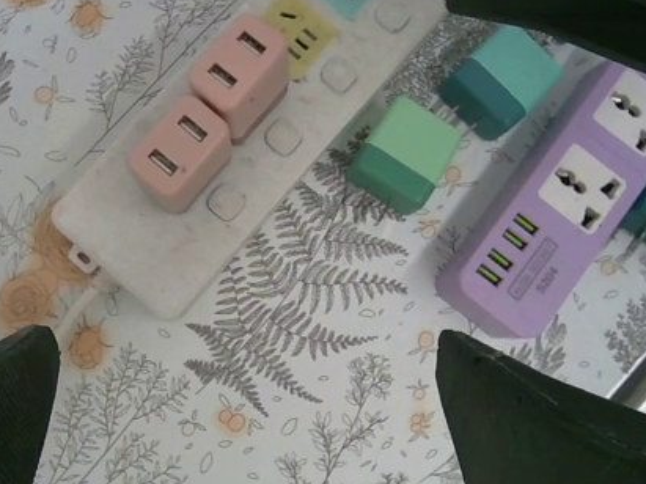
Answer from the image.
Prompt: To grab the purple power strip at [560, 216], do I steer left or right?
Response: For the purple power strip at [560, 216], it's right.

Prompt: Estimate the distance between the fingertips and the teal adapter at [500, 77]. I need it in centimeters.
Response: 23.2 cm in a straight line.

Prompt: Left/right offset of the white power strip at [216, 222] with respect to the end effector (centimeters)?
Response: Roughly 1.4 cm left.

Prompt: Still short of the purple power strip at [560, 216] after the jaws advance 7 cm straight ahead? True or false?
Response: true

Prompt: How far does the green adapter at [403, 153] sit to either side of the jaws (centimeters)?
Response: 7.7 cm right, roughly.

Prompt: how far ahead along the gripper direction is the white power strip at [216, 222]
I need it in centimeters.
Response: 11.9 cm ahead.

